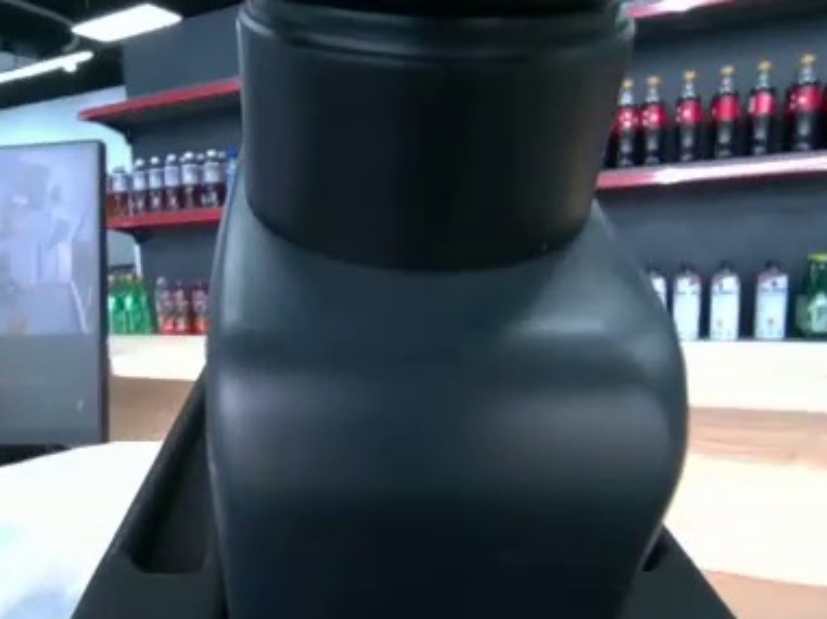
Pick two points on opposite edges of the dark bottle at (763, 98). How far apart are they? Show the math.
Real size ≈ 19.9 cm
Endpoints: (763, 61), (763, 154)
Size in pixels = 154 − 61 = 93 px
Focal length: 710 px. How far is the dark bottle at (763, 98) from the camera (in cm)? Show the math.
Depth = focal length × real size ÷ size in pixels = 710 × 19.9 ÷ 93 = 151.9 cm
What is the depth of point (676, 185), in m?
1.766
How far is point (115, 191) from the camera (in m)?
2.312
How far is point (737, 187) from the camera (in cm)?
171.0
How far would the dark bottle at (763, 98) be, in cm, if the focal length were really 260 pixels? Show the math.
Depth = focal length × real size ÷ size in pixels = 260 × 19.9 ÷ 93 = 55.6 cm
